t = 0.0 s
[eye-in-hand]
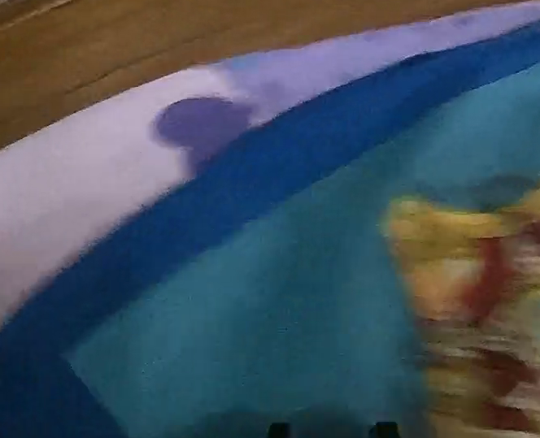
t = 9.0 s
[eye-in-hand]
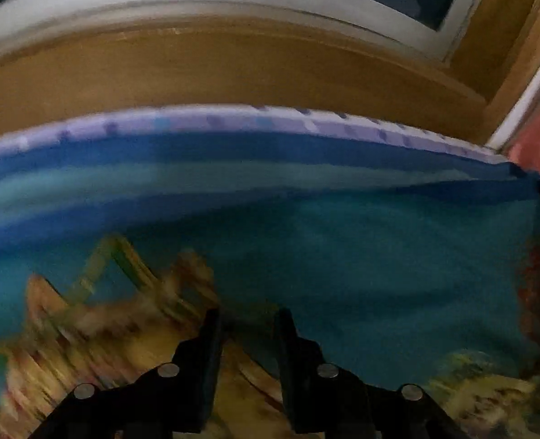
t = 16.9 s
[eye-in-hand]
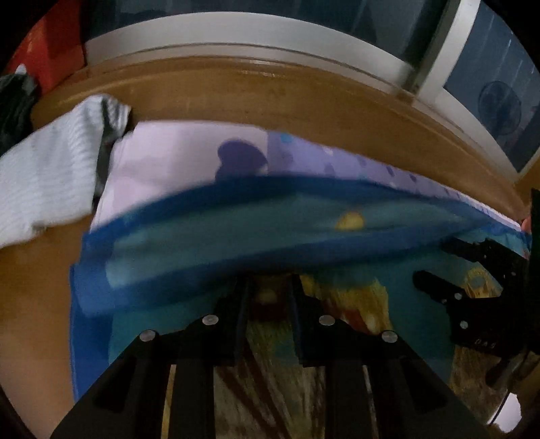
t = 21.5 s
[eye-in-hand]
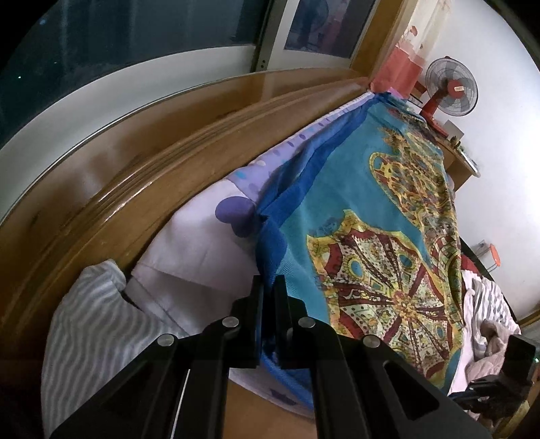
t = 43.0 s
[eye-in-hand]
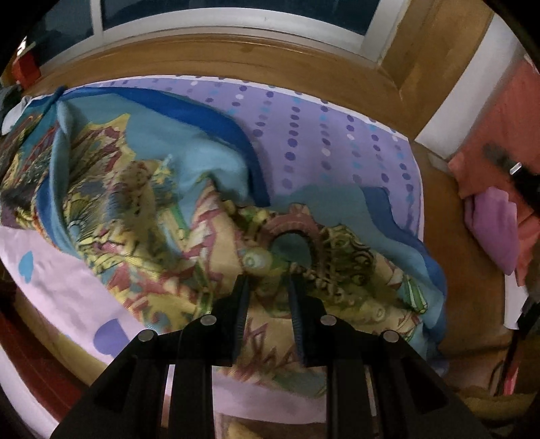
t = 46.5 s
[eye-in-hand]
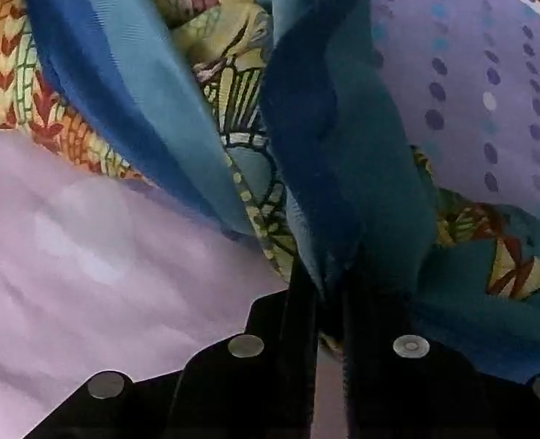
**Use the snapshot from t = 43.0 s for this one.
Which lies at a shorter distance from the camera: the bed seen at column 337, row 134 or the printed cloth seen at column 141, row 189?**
Depth-wise, of the bed seen at column 337, row 134 and the printed cloth seen at column 141, row 189, the nearer is the printed cloth.

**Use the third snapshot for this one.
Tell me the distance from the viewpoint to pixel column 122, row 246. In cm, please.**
Looking through the camera, pixel column 122, row 246 is about 11.7 cm away.

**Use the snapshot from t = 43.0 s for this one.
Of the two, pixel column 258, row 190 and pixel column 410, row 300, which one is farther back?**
Measured from the camera, the farther of pixel column 258, row 190 and pixel column 410, row 300 is pixel column 258, row 190.

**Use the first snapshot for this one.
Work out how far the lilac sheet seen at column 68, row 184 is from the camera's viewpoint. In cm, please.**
Along the camera's viewing axis, the lilac sheet seen at column 68, row 184 is 17.5 cm out.

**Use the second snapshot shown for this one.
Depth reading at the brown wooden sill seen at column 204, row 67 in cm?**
The range from the camera to the brown wooden sill seen at column 204, row 67 is 20.3 cm.

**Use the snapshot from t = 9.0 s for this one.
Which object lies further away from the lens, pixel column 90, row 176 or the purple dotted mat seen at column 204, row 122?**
Of pixel column 90, row 176 and the purple dotted mat seen at column 204, row 122, the one with the larger depth is the purple dotted mat seen at column 204, row 122.

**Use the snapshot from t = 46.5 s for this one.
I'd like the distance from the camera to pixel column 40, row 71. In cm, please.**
Measured from the camera, pixel column 40, row 71 is 14.9 cm away.

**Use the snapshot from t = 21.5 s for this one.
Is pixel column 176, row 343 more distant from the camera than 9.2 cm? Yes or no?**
no

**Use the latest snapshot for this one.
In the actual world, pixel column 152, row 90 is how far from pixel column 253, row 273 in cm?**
The 3D distance between pixel column 152, row 90 and pixel column 253, row 273 comes to 8.1 cm.

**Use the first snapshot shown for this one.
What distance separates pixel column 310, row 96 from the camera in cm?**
Pixel column 310, row 96 lies at roughly 21.8 cm from the camera.

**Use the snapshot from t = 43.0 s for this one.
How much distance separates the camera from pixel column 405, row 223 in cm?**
Looking through the camera, pixel column 405, row 223 is about 20.4 cm away.

